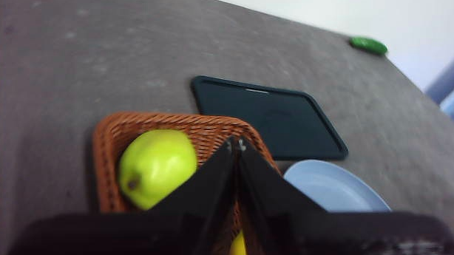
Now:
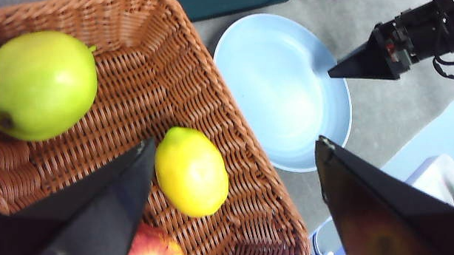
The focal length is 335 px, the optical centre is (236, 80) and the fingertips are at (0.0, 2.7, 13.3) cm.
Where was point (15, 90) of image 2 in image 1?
[147, 159]
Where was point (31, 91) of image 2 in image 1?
[157, 161]
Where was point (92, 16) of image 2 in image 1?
[196, 132]
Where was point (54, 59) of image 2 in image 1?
[173, 145]
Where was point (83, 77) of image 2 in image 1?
[188, 161]
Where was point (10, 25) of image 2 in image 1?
[146, 125]
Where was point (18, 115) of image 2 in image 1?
[145, 178]
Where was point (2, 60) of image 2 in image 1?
[142, 140]
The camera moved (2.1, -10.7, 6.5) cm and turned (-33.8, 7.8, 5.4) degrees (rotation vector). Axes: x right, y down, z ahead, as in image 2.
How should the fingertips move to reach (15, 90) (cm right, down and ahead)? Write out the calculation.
Match in image 1: (147, 159)
Lens distortion: small
Corrected for the turn = (147, 159) rotated by (33.8, -7.8, -5.4) degrees = (90, -35)
Disparity in y = -35 − 90 = -125 px
Pixels from centre = -35 − 80 = -115 px
Depth = (focal length × move down − pixels from centre × move ahead) ÷ disparity = (335 × (-10.7) − (-115) × 6.5) ÷ (-125) = (-3584.5 − (-747.5)) ÷ (-125) = -2837 ÷ (-125) = 22.7 cm
Right of the camera = (x − centre x) × depth ÷ focal length = (15 − 236) × 22.7 ÷ 335 = -15.0 cm
Down from the camera = (y − centre y) × depth ÷ focal length = (90 − 80) × 22.7 ÷ 335 = 0.7 cm
Offset = (right, down, depth) − fingertips = (-15.0, 0.7, 22.7) − (0.0, 2.7, 13.3) = (-15.0, -2.0, 9.4) cm
Between the fingers? no
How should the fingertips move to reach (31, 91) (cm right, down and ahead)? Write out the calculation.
Match in image 1: (157, 161)
Lens distortion: small
Corrected for the turn = (157, 161) rotated by (33.8, -7.8, -5.4) degrees = (101, -34)
Disparity in y = -34 − 91 = -125 px
Pixels from centre = -34 − 80 = -114 px
Depth = (focal length × move down − pixels from centre × move ahead) ÷ disparity = (335 × (-10.7) − (-114) × 6.5) ÷ (-125) = (-3584.5 − (-741)) ÷ (-125) = -2843.5 ÷ (-125) = 22.7 cm
Right of the camera = (x − centre x) × depth ÷ focal length = (31 − 236) × 22.7 ÷ 335 = -13.9 cm
Down from the camera = (y − centre y) × depth ÷ focal length = (91 − 80) × 22.7 ÷ 335 = 0.7 cm
Offset = (right, down, depth) − fingertips = (-13.9, 0.7, 22.7) − (0.0, 2.7, 13.3) = (-13.9, -2.0, 9.4) cm
Between the fingers? no
